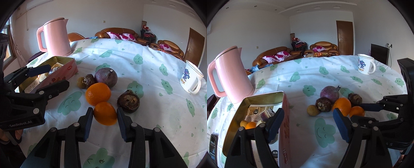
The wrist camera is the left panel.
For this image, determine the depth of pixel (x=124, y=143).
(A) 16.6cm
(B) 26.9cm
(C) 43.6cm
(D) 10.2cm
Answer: D
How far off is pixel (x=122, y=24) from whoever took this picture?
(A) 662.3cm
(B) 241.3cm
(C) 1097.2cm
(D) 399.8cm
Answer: B
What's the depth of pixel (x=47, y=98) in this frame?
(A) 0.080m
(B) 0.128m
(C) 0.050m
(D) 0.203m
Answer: A
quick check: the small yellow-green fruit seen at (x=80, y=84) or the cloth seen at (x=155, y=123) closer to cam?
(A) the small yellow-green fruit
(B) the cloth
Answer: B
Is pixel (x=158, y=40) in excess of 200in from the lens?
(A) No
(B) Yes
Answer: A
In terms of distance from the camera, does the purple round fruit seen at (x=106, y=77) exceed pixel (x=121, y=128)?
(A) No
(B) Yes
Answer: B
